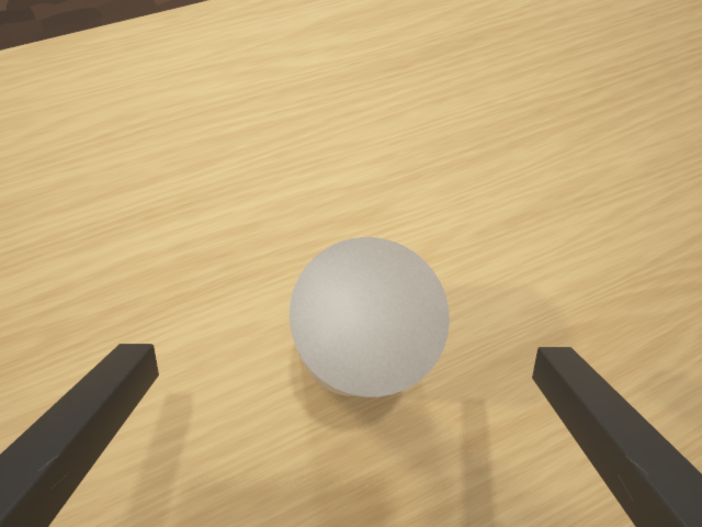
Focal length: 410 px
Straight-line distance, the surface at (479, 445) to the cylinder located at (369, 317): 8.4 cm.
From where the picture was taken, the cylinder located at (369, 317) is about 11.4 cm away.
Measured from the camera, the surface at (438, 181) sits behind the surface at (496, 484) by 3.9 cm.
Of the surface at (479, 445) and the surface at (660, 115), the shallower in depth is the surface at (479, 445).
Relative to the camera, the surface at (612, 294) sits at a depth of 18.2 cm.
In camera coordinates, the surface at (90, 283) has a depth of 16.5 cm.
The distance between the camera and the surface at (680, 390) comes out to 17.1 cm.
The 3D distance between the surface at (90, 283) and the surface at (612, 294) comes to 22.4 cm.
